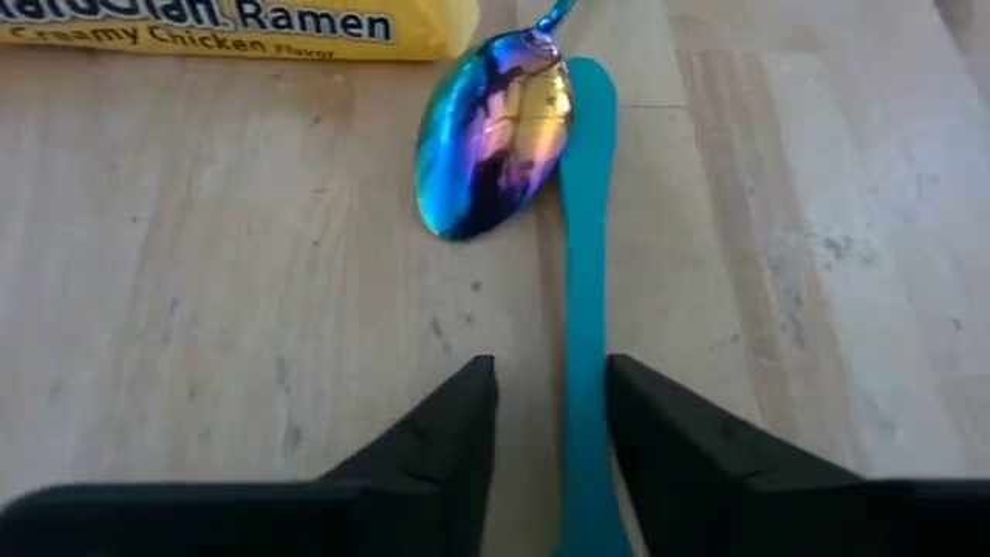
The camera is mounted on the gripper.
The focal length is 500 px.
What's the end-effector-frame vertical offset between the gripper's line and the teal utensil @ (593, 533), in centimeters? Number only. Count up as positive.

-2.7

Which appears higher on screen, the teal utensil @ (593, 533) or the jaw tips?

the jaw tips

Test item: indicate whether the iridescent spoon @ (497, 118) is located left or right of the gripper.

left

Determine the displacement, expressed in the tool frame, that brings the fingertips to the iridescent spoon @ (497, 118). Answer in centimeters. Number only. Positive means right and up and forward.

-1.1, 5.2, 2.8

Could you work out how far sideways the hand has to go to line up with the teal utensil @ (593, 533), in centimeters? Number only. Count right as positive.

0.9

